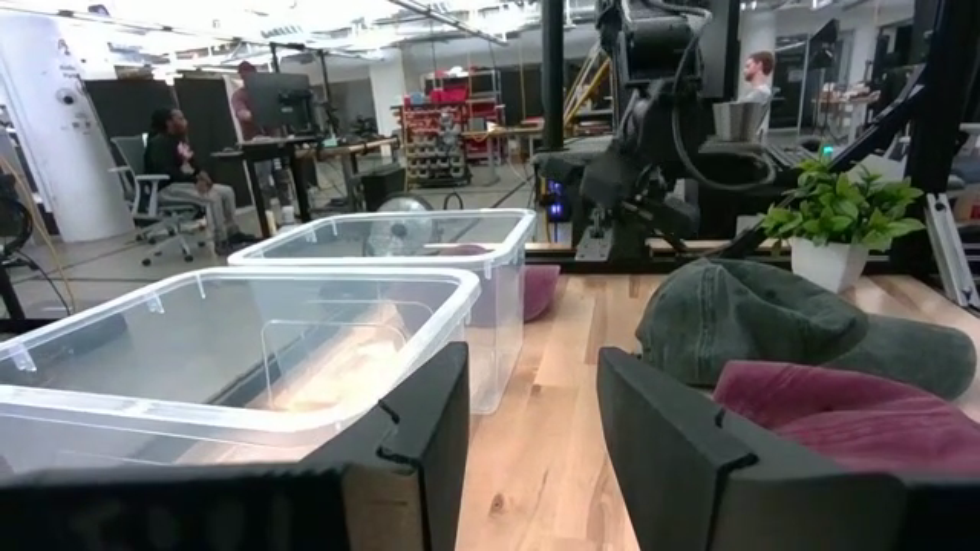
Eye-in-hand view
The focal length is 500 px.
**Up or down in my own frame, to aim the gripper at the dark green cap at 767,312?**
Down

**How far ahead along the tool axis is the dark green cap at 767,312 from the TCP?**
30.9 centimeters

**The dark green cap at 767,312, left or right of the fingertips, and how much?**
Right 23.3 centimeters

